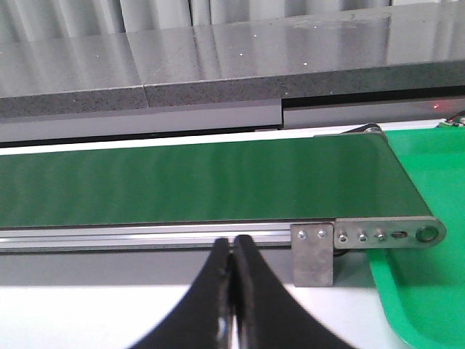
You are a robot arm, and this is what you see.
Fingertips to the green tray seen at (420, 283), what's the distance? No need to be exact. 0.25 m
